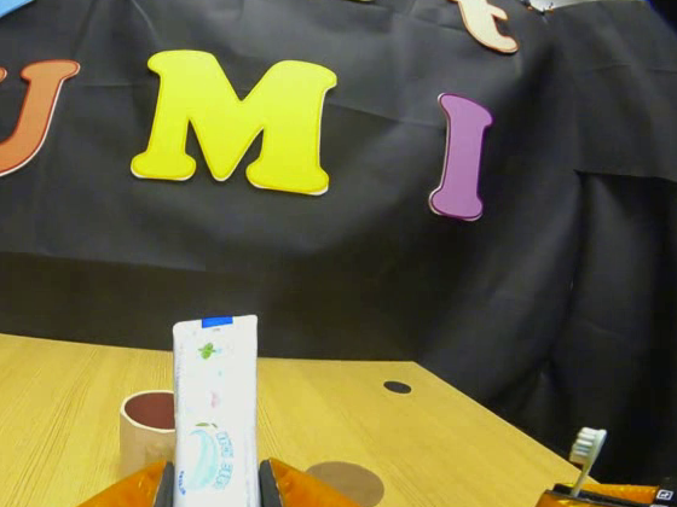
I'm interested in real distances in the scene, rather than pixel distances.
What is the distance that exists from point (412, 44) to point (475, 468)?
3.055ft

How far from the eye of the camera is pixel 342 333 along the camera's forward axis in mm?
716

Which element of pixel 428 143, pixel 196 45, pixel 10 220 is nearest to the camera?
pixel 10 220

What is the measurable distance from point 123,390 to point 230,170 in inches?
16.67

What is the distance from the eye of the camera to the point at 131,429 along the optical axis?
22.4 cm

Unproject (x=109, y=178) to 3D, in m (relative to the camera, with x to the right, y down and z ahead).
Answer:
(-0.356, -0.154, 0.537)

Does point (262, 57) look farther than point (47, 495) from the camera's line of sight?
Yes

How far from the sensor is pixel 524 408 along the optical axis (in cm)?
81.0

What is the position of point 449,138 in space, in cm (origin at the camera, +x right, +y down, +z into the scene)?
(24.2, -27.1, 75.2)

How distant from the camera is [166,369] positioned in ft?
1.704

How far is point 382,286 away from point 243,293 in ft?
0.872

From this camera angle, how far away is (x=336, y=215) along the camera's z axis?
0.685m

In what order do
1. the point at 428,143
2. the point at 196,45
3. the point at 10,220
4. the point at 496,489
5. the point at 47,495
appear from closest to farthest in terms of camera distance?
the point at 47,495, the point at 496,489, the point at 10,220, the point at 196,45, the point at 428,143

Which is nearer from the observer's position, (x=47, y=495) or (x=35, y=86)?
(x=47, y=495)

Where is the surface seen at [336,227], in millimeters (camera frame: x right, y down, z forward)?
(-2, -52, 686)

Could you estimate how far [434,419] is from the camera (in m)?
0.528

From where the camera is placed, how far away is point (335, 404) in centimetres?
52.3

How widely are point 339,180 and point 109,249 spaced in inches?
16.38

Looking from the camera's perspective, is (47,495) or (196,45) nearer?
(47,495)

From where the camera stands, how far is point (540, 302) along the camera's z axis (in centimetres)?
85.6

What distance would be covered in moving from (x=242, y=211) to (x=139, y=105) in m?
0.280

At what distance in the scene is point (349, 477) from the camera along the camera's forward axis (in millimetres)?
341

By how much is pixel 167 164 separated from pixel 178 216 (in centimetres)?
10.2
